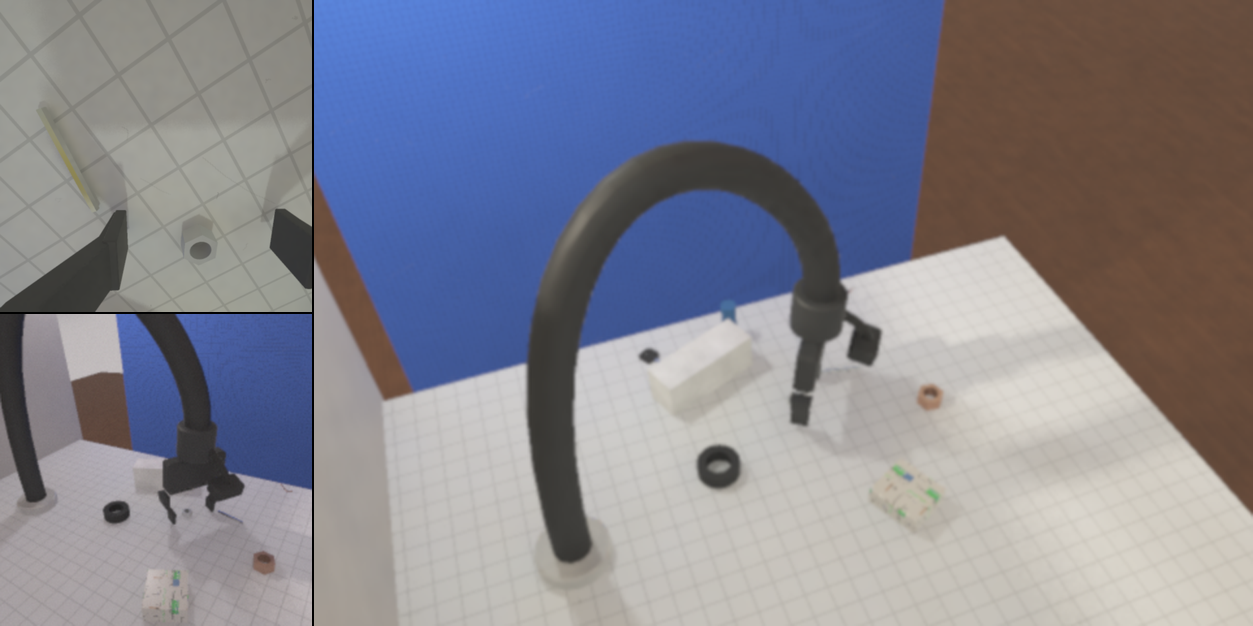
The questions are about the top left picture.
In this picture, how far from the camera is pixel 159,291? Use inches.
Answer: 4.9
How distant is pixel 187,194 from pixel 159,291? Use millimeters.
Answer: 79
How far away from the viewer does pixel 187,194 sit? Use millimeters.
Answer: 104
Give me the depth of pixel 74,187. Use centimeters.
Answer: 10.0
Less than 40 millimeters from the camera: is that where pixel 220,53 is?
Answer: No
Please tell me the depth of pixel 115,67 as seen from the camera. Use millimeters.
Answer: 83
